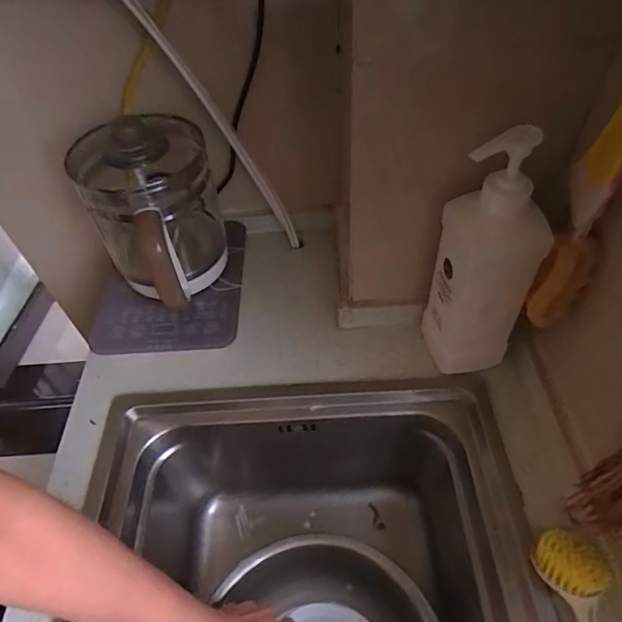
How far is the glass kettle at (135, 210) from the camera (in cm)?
56.4
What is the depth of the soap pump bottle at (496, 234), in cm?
46.3
